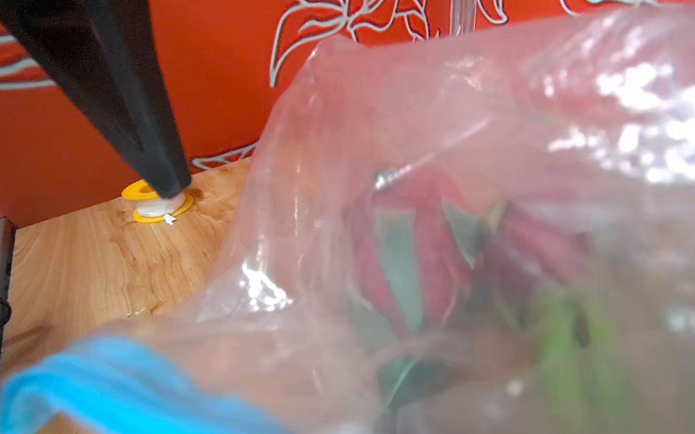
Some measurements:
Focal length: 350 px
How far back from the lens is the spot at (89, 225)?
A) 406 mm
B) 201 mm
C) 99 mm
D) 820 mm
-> A
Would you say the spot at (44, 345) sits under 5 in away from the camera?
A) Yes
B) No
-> B
